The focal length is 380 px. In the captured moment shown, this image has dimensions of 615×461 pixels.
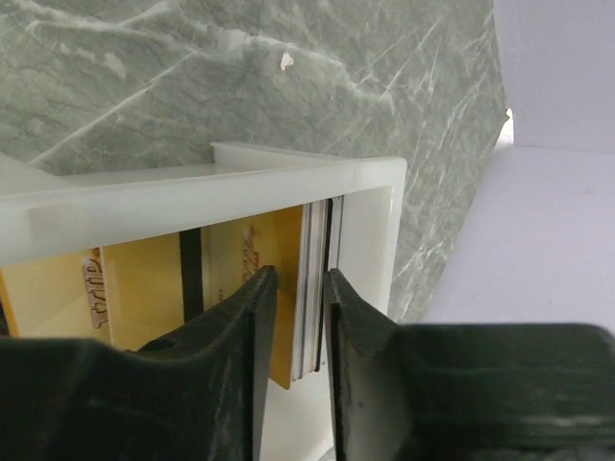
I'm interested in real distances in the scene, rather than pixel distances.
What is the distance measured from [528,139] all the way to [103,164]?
56.6 centimetres

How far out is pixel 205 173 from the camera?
0.155 metres

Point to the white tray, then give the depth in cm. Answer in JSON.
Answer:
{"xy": [240, 182], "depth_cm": 9.7}

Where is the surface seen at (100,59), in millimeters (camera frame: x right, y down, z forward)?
(-74, -59, 130)

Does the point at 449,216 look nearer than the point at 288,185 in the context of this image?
No

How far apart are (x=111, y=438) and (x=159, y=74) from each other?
144mm

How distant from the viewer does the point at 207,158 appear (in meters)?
0.172

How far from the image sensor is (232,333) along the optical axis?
81 millimetres

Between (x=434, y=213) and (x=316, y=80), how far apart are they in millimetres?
229

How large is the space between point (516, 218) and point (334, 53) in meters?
0.393

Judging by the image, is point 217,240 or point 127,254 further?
point 217,240

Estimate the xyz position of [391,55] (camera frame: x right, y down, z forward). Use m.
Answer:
(0.054, -0.122, 0.265)

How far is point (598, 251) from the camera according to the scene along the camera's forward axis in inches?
17.18

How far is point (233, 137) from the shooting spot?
0.590 ft

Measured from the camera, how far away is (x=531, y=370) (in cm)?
3.1

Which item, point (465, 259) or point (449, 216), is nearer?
point (449, 216)

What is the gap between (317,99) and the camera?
0.714 feet

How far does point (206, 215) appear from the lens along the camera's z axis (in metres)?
0.092
